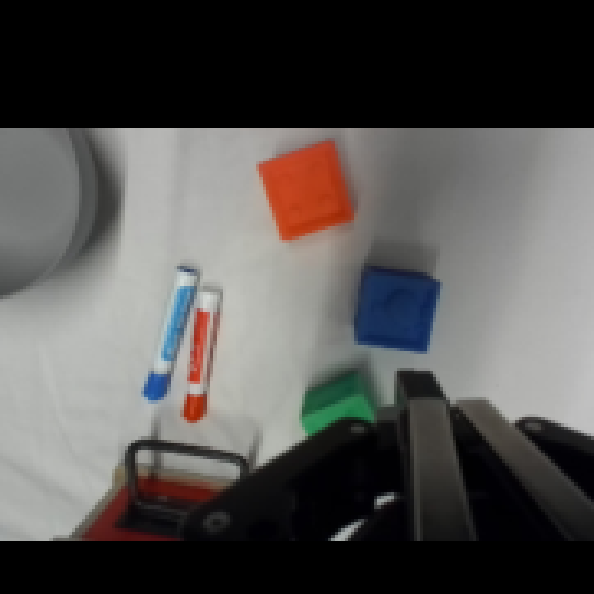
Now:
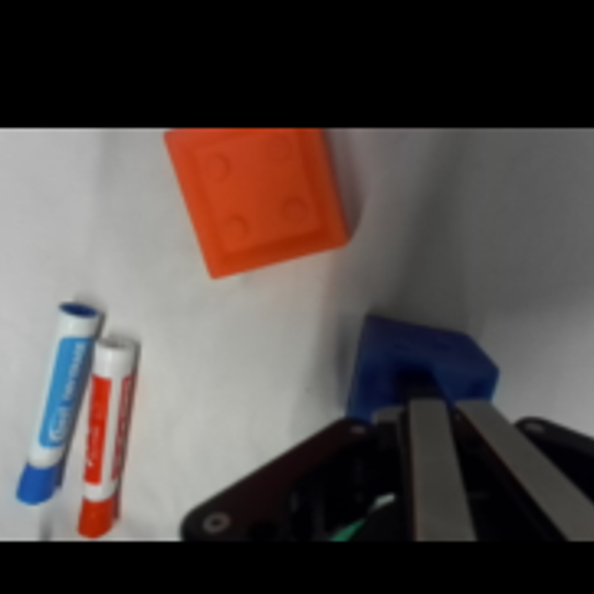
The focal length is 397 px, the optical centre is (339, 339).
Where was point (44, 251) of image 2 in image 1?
[162, 234]
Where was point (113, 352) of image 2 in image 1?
[209, 295]
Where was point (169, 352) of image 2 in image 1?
[241, 295]
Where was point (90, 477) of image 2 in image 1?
[193, 378]
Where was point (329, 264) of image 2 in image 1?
[345, 231]
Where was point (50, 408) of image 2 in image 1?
[168, 334]
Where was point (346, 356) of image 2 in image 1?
[352, 291]
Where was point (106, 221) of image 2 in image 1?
[203, 214]
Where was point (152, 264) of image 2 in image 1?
[231, 239]
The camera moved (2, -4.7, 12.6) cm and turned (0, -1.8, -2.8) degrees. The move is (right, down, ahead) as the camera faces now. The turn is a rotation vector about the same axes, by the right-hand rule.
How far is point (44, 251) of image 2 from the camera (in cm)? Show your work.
Same point in image 1: (162, 234)
Lens distortion: small
Corrected for the turn = (162, 234) rotated by (0, 1.8, 2.8) degrees = (182, 227)
Parallax in x = 182 - 44 = 138 px
Pixels from centre = 182 - 339 = -157 px
Depth = (focal length × move right - pixels from centre × move ahead) / parallax = (397 × 2 - (-157) × 12.6) / 138 = (794 - (-1978.2)) / 138 = 2772.2 / 138 = 20.1 cm
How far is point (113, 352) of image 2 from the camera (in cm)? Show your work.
Same point in image 1: (209, 295)
Lens distortion: small
Corrected for the turn = (209, 295) rotated by (0, 1.8, 2.8) degrees = (225, 289)
Parallax in x = 225 - 113 = 112 px
Pixels from centre = 225 - 339 = -114 px
Depth = (focal length × move right - pixels from centre × move ahead) / parallax = (397 × 2 - (-114) × 12.6) / 112 = (794 - (-1436.4)) / 112 = 2230.4 / 112 = 19.9 cm
